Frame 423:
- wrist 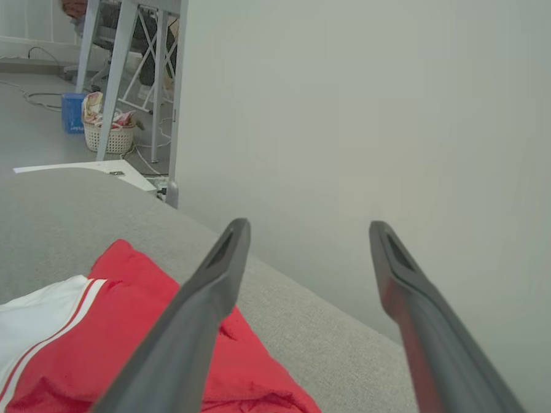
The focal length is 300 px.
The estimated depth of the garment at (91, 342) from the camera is 27.6 centimetres.
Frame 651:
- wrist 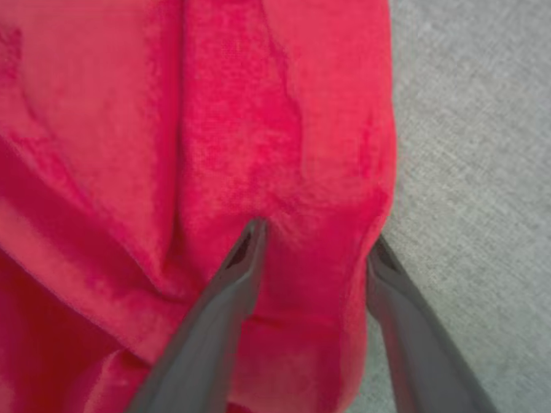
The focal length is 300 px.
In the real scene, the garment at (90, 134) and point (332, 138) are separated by 7.6 centimetres, point to point.
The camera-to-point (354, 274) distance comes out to 9.2 centimetres.
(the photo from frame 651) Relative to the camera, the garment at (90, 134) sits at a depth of 9.9 centimetres.
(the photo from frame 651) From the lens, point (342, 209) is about 9.2 centimetres away.
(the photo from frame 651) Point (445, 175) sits 9.6 centimetres from the camera.
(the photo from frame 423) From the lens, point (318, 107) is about 56.4 centimetres away.
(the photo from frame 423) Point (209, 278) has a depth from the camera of 8.6 centimetres.
